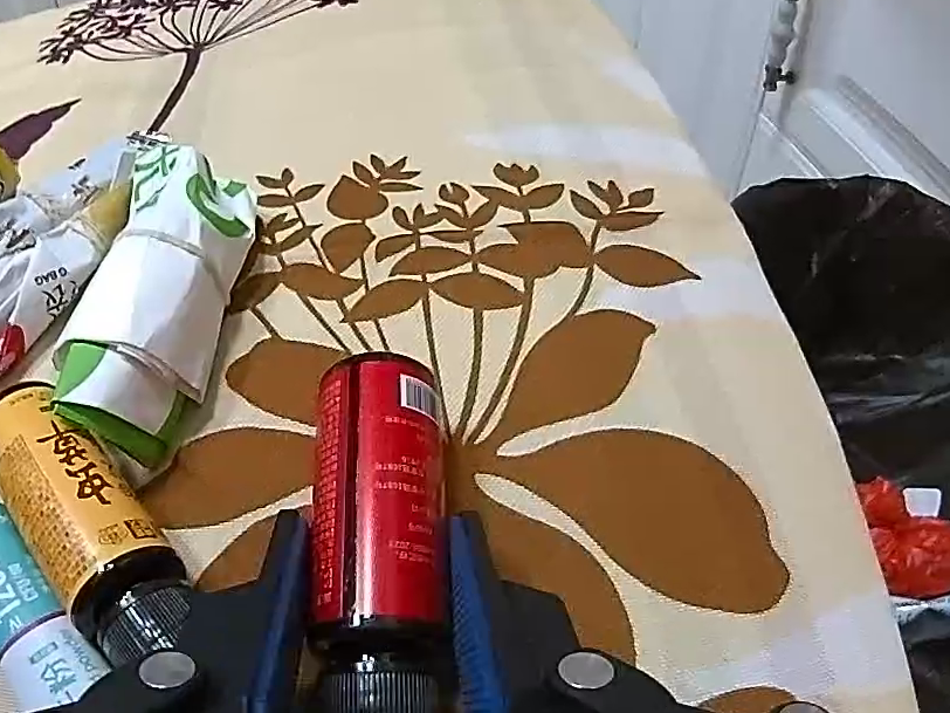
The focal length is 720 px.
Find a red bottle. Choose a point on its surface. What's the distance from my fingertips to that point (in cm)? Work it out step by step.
Where the fingertips would meet: pixel (387, 554), depth ≈ 12.9 cm
Red bottle: pixel (379, 492), depth ≈ 11.4 cm
Ahead = object depth − fingertip depth = 11.4 − 12.9 = -1.5 cm
Right of the fingertips ≈ -0.1 cm
Down from the fingertips ≈ -1.5 cm
Distance = √(ahead² + right² + down²) = √((-1.5)² + (-0.1)² + (-1.5)²) = 2.1 cm
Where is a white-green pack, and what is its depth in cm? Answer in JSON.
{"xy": [157, 293], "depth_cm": 14.6}
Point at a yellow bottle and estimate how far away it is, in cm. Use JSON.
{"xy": [75, 492], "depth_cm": 11.7}
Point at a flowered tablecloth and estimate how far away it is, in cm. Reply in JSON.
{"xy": [496, 70], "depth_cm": 24.2}
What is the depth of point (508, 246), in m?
0.18
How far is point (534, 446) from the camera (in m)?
0.14
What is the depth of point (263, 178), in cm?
21.0
